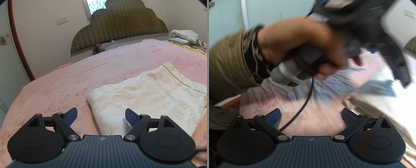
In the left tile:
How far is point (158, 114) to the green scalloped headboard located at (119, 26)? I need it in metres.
1.539
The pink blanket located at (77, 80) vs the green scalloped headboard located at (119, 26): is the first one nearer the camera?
Yep
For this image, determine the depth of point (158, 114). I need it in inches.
6.4
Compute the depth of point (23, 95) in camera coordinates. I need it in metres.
0.389
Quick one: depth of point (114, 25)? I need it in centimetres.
127.8
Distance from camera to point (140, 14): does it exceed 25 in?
Yep
